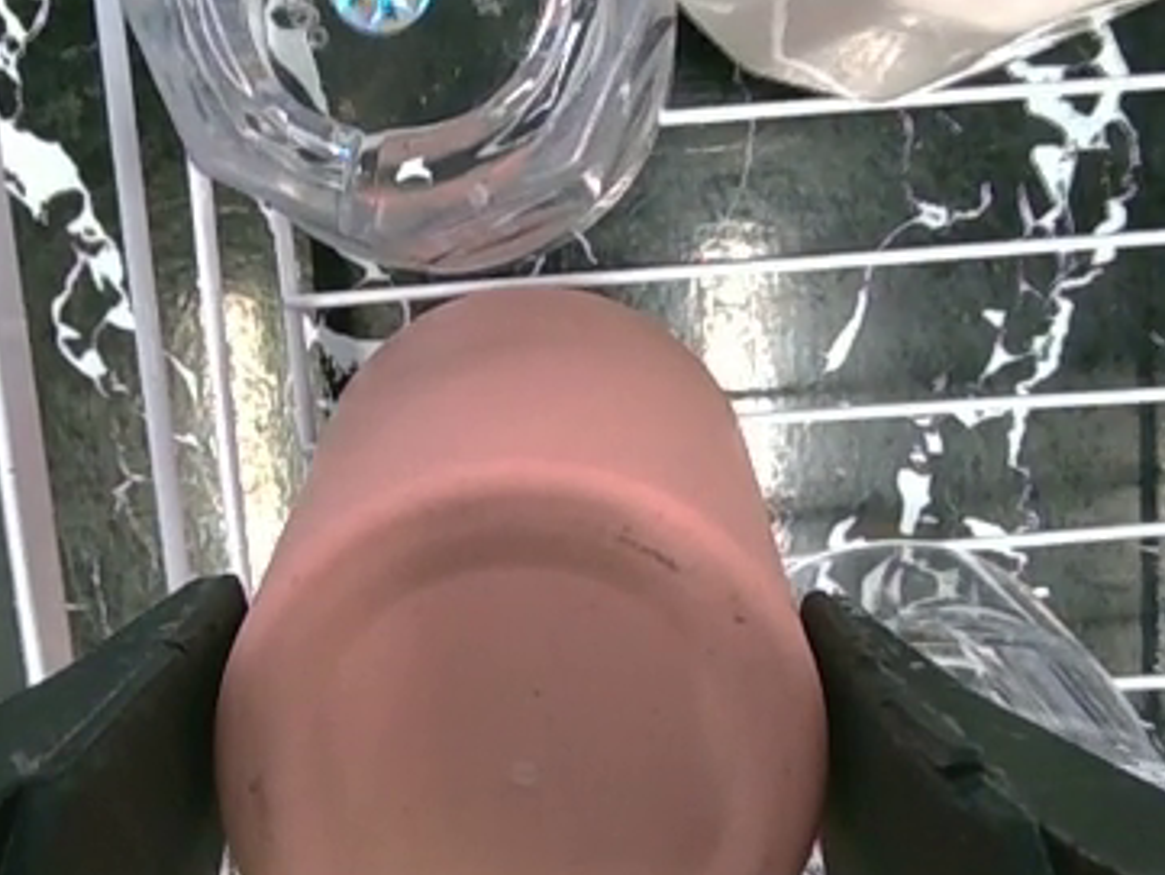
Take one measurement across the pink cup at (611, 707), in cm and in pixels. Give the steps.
Real size ≈ 5.6 cm
Edges: (272, 565), (820, 795)
Size in pixels = sqrt((820 - 272)^2 + (795 - 565)^2) = 594 px
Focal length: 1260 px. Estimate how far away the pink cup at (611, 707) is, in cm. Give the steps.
Depth = focal length * real size / size in pixels = 1260 * 5.6 / 594 = 11.9 cm
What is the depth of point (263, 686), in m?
0.12
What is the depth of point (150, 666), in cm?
11.4
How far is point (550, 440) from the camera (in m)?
0.12
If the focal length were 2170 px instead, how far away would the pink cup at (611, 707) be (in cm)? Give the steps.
Depth = focal length * real size / size in pixels = 2170 * 5.6 / 594 = 20.5 cm
